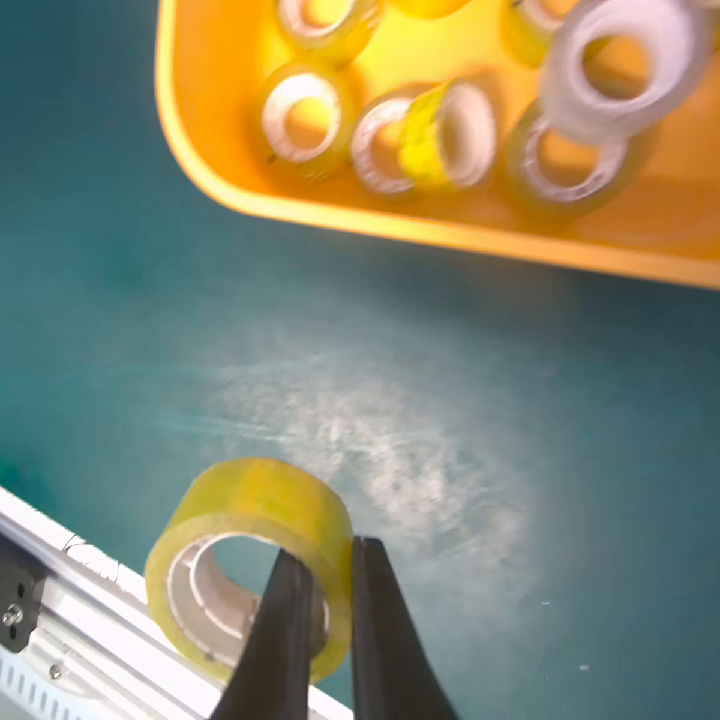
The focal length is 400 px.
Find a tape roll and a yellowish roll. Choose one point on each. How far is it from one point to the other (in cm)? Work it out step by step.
Tape roll: at (668, 26), depth: about 13.4 cm
Yellowish roll: at (335, 43), depth: about 18.4 cm
Gap in the image plane: about 11.2 cm
Depth gap = 18.4 - 13.4 = 5.0 cm
Total distance = sqrt(gap in the image plane^2 + depth gap^2) = sqrt(11.2^2 + 5.0^2) = 12.3 cm
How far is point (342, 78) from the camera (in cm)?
19.0
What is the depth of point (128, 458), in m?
0.257
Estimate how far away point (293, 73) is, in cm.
19.0
